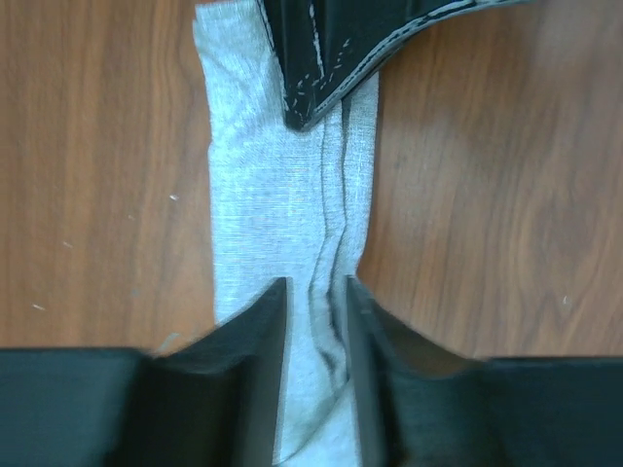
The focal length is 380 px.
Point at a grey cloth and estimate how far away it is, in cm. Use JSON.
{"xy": [290, 192], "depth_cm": 19.8}
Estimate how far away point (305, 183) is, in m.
0.196
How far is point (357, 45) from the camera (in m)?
0.149
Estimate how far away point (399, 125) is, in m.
0.202
